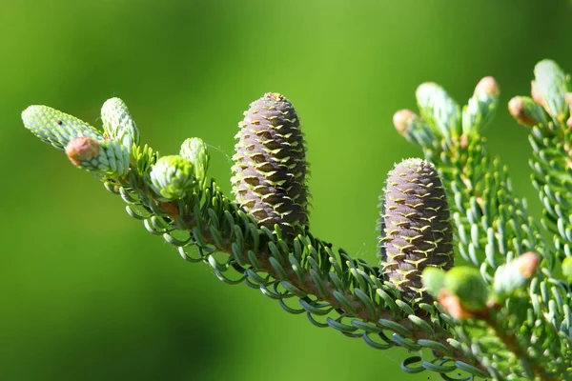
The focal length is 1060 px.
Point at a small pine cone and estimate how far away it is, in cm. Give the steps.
Position in the image: (272, 165)
Opposite edges: (265, 94), (286, 233)
Size in the image = sqrt((286 - 265)^2 + (233 - 94)^2) = 141 px
True size ≈ 5.4 cm
Distance from the camera = focal length * true size / size in the image = 1060 * 5.4 / 141 = 40.6 cm
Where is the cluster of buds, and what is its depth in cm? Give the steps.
Position in the image: (475, 290)
Opposite edges: (433, 295), (535, 273)
Size in the image = sqrt((535 - 433)^2 + (295 - 273)^2) = 104 px
True size ≈ 2.9 cm
Distance from the camera = focal length * true size / size in the image = 1060 * 2.9 / 104 = 29.6 cm
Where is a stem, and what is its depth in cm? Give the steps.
Position in the image: (329, 290)
Opposite edges: (160, 207), (486, 372)
Size in the image = sqrt((486 - 160)^2 + (372 - 207)^2) = 365 px
True size ≈ 13.5 cm
Distance from the camera = focal length * true size / size in the image = 1060 * 13.5 / 365 = 39.2 cm
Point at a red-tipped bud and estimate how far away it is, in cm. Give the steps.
Position in the image: (82, 150)
Opposite edges: (66, 153), (99, 145)
Size in the image = sqrt((99 - 66)^2 + (153 - 145)^2) = 34 px
True size ≈ 1.2 cm
Distance from the camera = focal length * true size / size in the image = 1060 * 1.2 / 34 = 37.4 cm
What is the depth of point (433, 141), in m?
0.347
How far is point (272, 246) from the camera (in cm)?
39.4
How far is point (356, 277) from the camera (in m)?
0.390
